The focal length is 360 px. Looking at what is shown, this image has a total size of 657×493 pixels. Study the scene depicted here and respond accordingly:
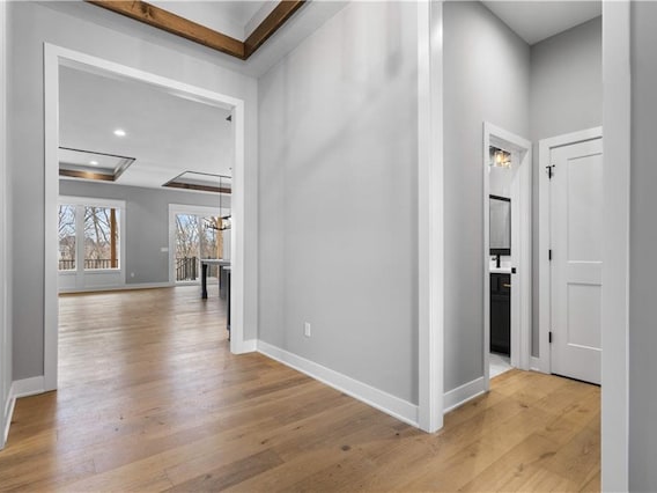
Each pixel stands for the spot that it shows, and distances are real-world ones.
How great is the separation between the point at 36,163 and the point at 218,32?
71.9 inches

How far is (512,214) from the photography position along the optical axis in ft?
11.0

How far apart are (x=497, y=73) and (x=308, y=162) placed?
170cm

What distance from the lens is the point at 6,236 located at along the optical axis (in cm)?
194

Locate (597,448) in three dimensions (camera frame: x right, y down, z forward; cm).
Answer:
(140, 106, 191)

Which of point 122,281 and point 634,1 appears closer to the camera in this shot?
point 634,1

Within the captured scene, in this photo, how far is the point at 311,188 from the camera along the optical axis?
2969mm

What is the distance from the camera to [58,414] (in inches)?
83.8

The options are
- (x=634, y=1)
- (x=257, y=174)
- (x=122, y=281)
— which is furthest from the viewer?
(x=122, y=281)

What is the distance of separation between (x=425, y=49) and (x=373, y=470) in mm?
2239

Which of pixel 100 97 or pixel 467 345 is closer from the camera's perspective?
pixel 467 345

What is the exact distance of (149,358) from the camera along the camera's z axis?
3297 millimetres

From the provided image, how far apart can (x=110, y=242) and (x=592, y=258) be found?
10247 millimetres

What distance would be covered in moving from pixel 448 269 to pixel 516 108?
5.73 feet

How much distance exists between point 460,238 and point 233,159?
2293 millimetres

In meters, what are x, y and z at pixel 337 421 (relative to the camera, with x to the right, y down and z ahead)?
(0.05, 1.05, 2.13)

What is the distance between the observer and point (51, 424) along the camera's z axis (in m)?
2.01

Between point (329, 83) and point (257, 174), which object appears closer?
point (329, 83)

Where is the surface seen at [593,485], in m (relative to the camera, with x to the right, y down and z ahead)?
(1.17, 1.06, 1.62)

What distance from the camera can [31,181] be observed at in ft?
8.03

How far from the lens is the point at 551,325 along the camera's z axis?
319 centimetres

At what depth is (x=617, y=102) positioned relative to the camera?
3.47 ft

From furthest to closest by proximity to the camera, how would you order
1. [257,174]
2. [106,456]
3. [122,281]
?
[122,281], [257,174], [106,456]
